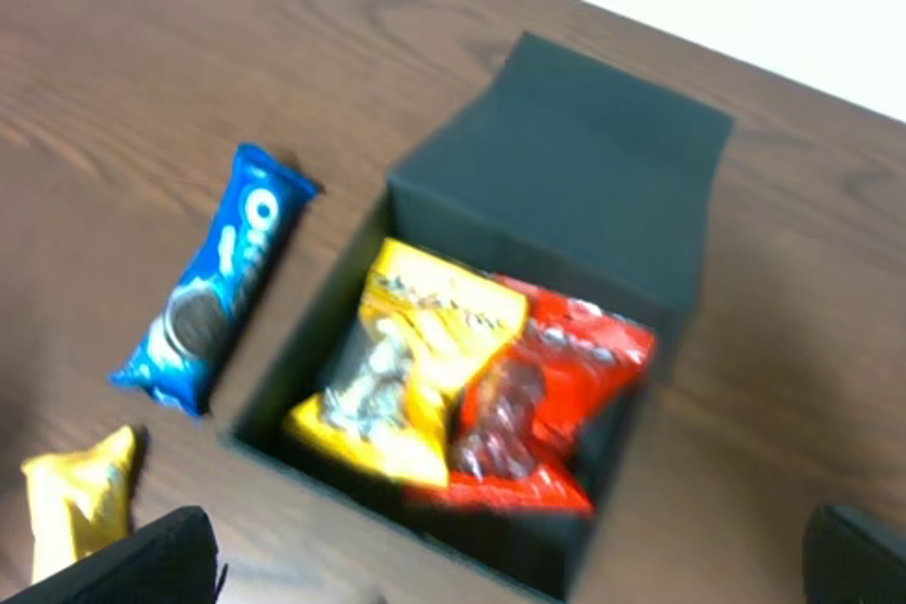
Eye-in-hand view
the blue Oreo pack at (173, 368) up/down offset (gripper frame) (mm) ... down 97
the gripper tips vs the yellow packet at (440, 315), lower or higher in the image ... lower
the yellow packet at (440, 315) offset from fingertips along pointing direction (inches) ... 10.6
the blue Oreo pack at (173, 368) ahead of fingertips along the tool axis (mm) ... 243
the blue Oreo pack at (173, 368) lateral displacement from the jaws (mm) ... left 196
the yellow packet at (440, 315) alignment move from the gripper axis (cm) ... left 3.8 and down 7.3
